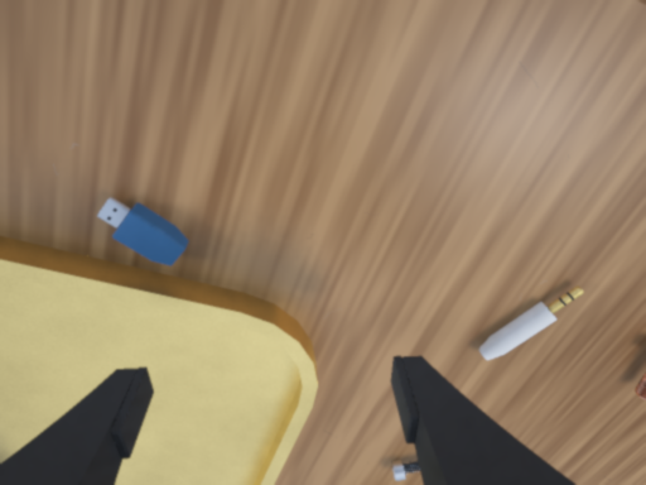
The distance from the camera to the plug at pixel x=144, y=231 is 0.129 meters.
The additional distance from the camera to the spot at pixel x=610, y=325, beyond the spot at pixel x=591, y=188, is 0.033 meters.
In this image, the depth of the spot at pixel x=67, y=250 is roughly 0.140 meters.
The spot at pixel x=482, y=275 sits deeper in the scene than the spot at pixel x=435, y=131, by 0.029 meters.
The distance of the plug at pixel x=144, y=231 from the spot at pixel x=394, y=87 is about 0.087 meters.
The direct distance between the spot at pixel x=497, y=310 and the spot at pixel x=610, y=325 works out to 0.052 meters.
The vector from the spot at pixel x=591, y=188 to the spot at pixel x=482, y=275 has a length of 0.047 meters.
The spot at pixel x=435, y=131 and the spot at pixel x=67, y=250 are 0.126 meters apart.
